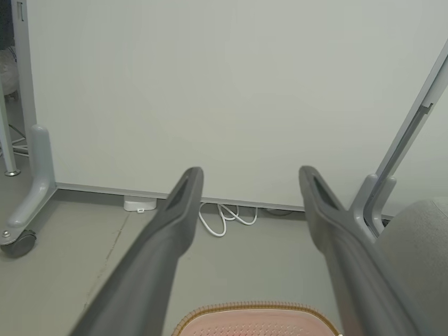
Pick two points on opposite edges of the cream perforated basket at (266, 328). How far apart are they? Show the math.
True size ≈ 26.3 cm
Edges: (175, 328), (335, 328)
Size in pixels = 335 - 175 = 160 px
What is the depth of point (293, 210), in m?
0.867
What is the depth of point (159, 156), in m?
0.689
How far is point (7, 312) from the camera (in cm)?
46.2
